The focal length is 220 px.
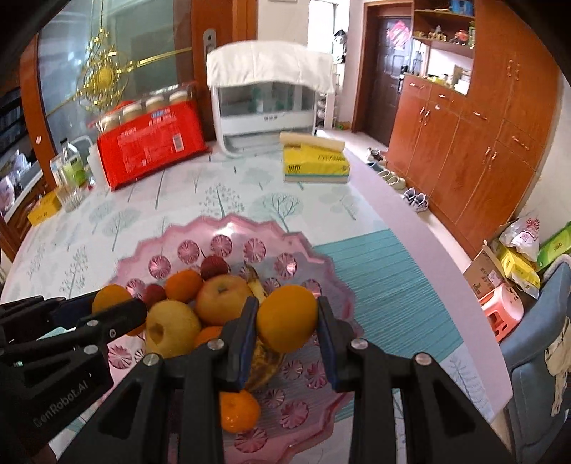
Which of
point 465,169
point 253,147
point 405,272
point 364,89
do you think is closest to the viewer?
point 405,272

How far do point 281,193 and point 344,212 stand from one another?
126 mm

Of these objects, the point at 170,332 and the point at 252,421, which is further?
the point at 170,332

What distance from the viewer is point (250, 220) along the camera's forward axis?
0.257 metres

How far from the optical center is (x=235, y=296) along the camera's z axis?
7.69 inches

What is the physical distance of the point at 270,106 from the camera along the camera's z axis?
1.435 ft

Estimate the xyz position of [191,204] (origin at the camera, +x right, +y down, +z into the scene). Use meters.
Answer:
(-0.181, -0.079, 0.386)

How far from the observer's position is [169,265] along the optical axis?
0.243 m

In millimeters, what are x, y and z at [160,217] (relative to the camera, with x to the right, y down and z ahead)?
(-239, -54, 364)

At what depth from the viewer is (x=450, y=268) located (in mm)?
292

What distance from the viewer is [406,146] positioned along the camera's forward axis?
5.418ft

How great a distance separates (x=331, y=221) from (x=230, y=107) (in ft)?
1.117

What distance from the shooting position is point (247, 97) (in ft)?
1.331

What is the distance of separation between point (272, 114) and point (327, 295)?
1.401 ft

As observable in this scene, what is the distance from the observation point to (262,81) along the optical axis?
35.7 centimetres

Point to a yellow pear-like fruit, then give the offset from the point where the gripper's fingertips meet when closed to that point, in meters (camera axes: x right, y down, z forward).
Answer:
(171, 329), offset (-0.104, 0.039, 0.036)

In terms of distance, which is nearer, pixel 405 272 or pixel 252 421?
pixel 252 421

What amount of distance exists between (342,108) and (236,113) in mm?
3083
